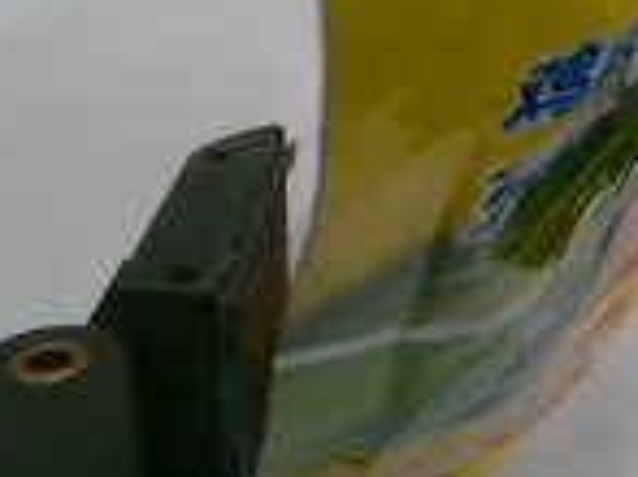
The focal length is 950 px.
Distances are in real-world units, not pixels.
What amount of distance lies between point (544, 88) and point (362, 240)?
0.020 meters

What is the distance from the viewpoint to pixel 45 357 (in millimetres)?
75

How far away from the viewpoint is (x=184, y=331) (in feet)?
0.249

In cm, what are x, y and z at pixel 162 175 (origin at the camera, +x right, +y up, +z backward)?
(-3.8, 1.6, -23.4)

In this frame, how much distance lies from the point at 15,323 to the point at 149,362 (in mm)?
143

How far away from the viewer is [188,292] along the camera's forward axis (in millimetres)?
75

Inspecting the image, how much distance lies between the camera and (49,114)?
0.237 m

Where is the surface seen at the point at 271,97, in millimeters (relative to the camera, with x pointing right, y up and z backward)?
(-12, 38, -251)

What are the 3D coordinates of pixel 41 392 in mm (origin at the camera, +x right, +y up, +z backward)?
(-20, -11, -69)

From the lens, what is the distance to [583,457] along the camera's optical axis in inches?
8.61

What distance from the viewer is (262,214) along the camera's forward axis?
0.090 metres

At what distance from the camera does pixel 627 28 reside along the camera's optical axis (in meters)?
0.074

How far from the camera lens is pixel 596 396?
0.226m

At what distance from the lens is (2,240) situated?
219 mm
